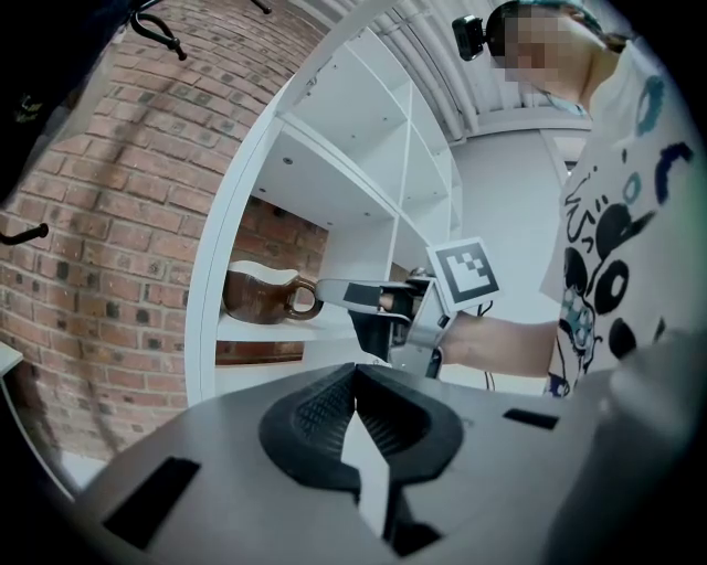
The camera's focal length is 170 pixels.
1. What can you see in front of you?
A person is holding a gripper device up to a mug on a shelf unit, next to a brick wall.
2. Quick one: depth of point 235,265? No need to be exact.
Roughly 159 millimetres from the viewpoint.
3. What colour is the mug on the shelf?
The mug is brown.
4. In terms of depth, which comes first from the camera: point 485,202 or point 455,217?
It's point 455,217.
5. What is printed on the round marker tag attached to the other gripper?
The tag is square, not round; it has a black-and-white pattern.
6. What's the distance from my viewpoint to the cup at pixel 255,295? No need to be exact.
164 millimetres or so.
